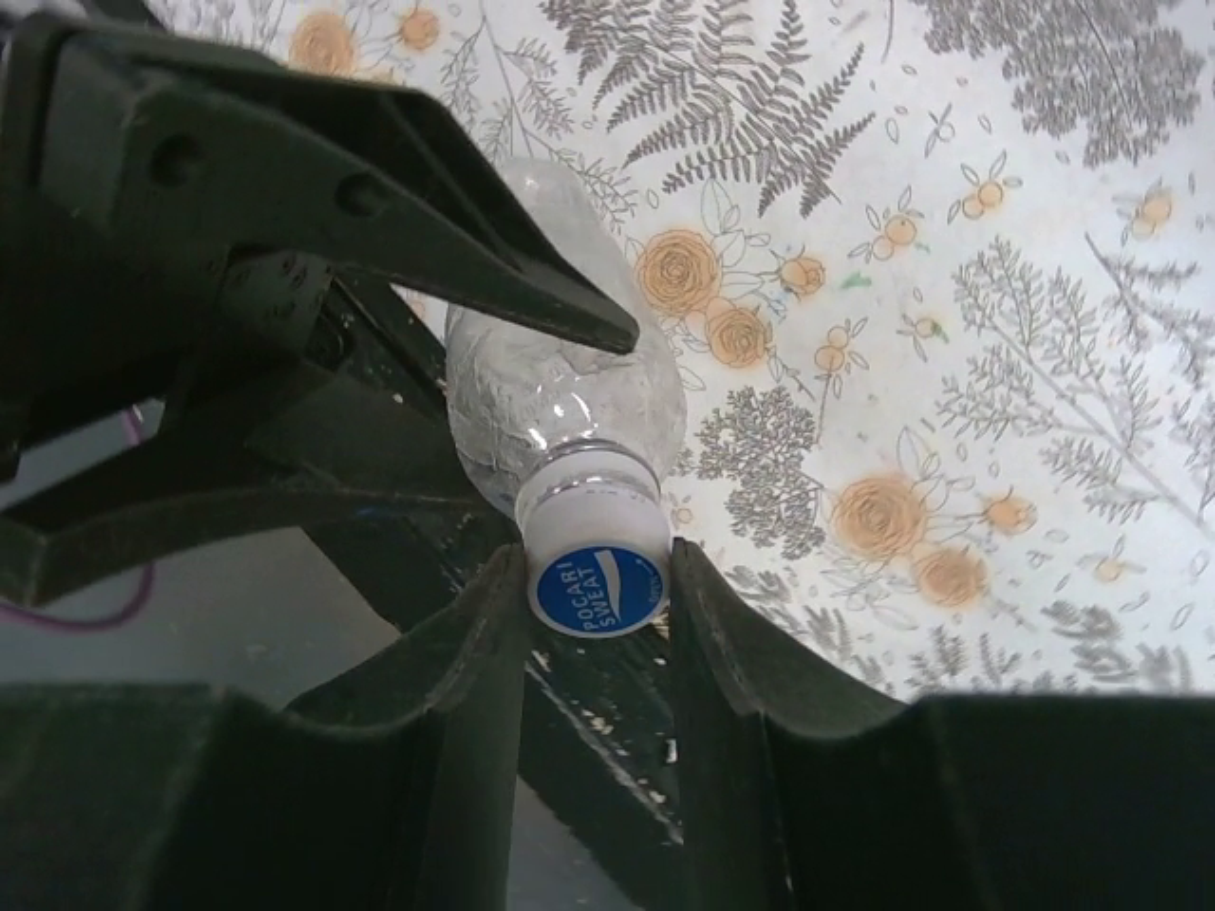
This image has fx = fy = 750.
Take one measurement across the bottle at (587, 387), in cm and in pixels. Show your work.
Physical size ≈ 6.1 cm
Endpoints: (458, 451), (669, 347)
Apparent size = sqrt((669 - 458)^2 + (451 - 347)^2) = 235 px
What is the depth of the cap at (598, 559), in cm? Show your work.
Physical size ≈ 3.8 cm
Endpoints: (583, 452), (610, 636)
Apparent size = sqrt((610 - 583)^2 + (636 - 452)^2) = 186 px
Distance from the camera = focal length * physical size / apparent size = 750 * 3.8 / 186 = 15.3 cm
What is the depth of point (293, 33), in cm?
37.8
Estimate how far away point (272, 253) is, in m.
0.168
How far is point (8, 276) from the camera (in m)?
0.108
